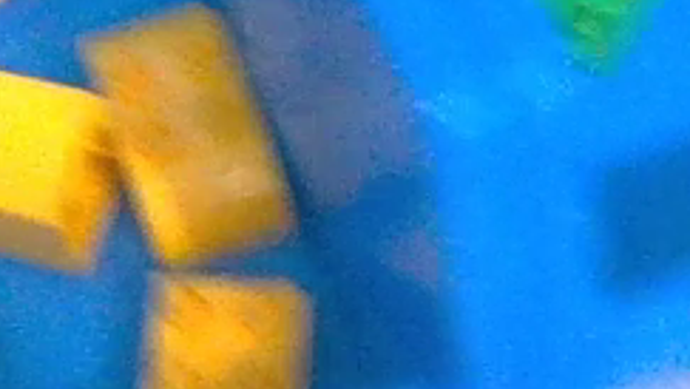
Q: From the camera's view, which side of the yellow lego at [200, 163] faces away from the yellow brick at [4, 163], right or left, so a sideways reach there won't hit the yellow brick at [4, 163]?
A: Right
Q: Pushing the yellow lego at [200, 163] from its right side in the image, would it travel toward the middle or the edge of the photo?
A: The edge
